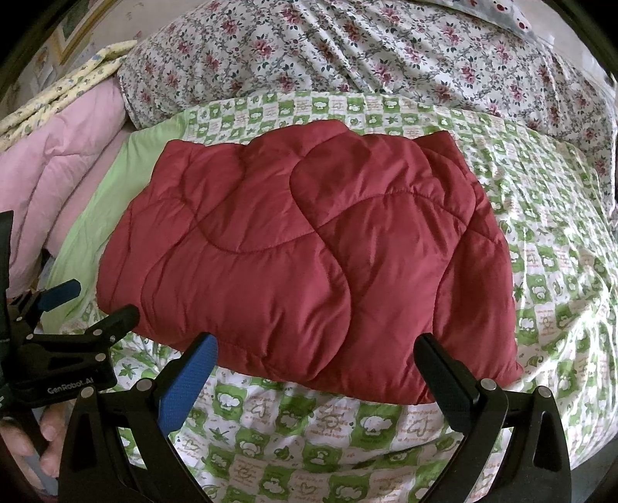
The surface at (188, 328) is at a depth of 0.173 meters.
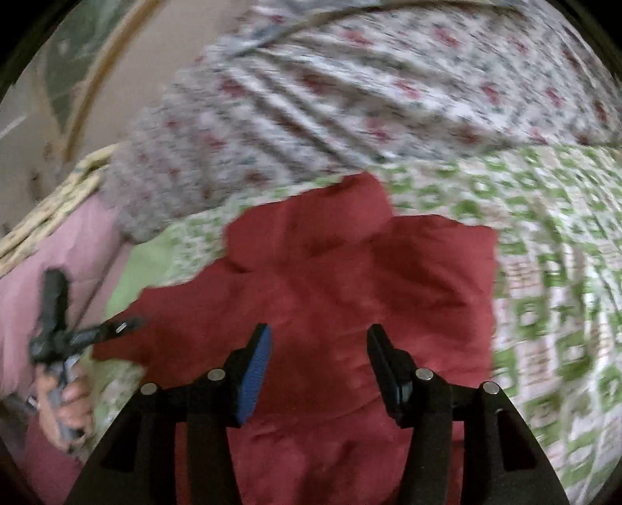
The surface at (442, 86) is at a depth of 0.244 meters.
